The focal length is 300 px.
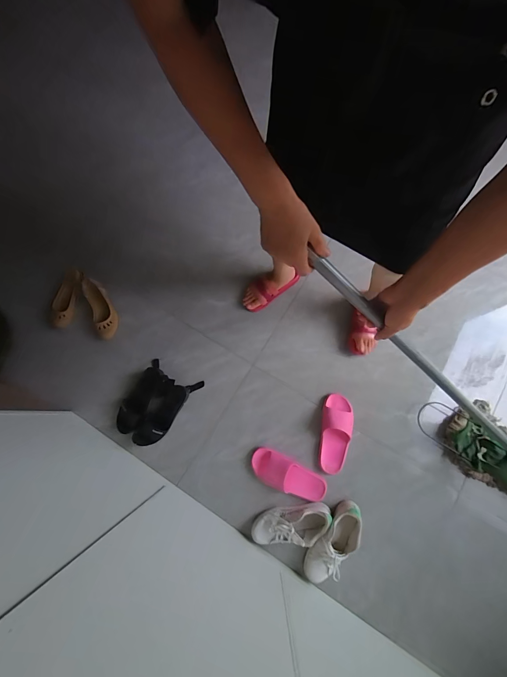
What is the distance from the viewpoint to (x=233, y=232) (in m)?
1.21

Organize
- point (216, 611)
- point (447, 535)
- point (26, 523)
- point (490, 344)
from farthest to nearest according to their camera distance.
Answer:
point (490, 344), point (447, 535), point (216, 611), point (26, 523)

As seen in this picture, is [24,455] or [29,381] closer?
[24,455]

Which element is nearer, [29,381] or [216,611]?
[216,611]

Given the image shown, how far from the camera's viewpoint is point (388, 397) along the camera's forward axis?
3.406 feet

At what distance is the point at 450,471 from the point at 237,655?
83.5 centimetres

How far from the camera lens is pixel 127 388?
3.393ft

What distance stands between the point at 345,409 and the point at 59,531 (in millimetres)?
893

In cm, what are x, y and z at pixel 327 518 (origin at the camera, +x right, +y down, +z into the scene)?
(22.5, 54.9, 91.1)

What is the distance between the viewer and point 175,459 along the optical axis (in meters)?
1.01

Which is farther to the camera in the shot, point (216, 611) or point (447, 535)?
point (447, 535)

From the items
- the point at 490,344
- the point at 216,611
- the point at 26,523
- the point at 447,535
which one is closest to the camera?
the point at 26,523

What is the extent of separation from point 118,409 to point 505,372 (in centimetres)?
136.1

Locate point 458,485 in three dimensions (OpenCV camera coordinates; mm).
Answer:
(684, 489, 1000)

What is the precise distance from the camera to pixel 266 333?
3.660 feet

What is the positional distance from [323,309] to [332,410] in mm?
372

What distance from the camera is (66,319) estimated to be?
43.64 inches

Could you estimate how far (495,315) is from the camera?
114.9 cm

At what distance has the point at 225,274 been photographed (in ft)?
3.78

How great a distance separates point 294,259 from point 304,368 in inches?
27.21

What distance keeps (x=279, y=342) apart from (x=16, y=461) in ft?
2.81

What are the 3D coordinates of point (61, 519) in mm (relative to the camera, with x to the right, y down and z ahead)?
(-517, 485, 794)

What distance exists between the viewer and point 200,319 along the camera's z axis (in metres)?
1.10
